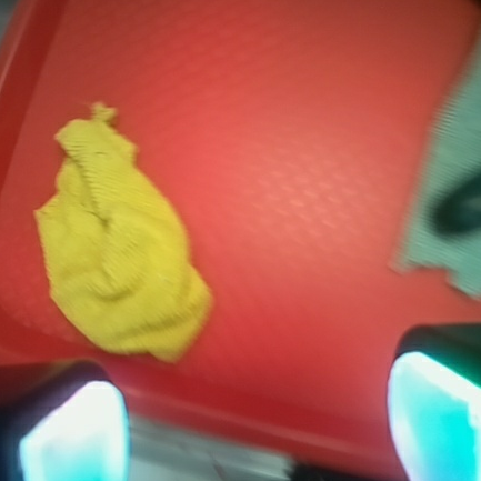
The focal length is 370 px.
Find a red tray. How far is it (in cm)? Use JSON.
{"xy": [278, 102], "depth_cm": 18.2}
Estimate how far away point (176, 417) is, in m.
0.153
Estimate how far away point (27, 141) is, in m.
0.176
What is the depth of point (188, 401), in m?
0.154
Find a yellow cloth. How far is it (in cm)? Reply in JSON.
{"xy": [126, 284], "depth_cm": 13.8}
